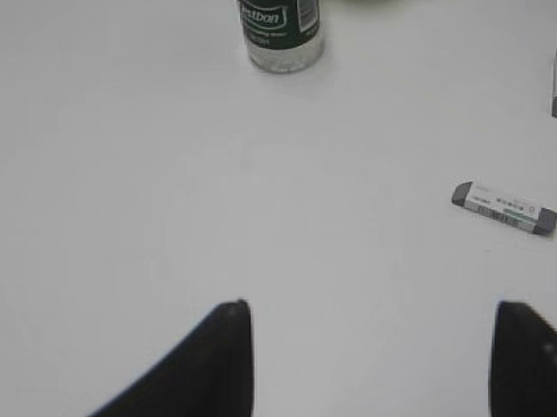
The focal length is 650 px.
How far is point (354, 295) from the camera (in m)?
0.376
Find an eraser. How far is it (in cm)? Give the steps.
Pixel: (471, 196)
Edge pixels: (456, 190), (555, 227)
Size in the image = sqrt((555 - 456)^2 + (227 - 190)^2) = 106 px
True size ≈ 6.4 cm
Depth = focal length * true size / size in the image = 650 * 6.4 / 106 = 39.2 cm
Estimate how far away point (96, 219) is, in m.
0.413
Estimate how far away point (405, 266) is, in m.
0.388
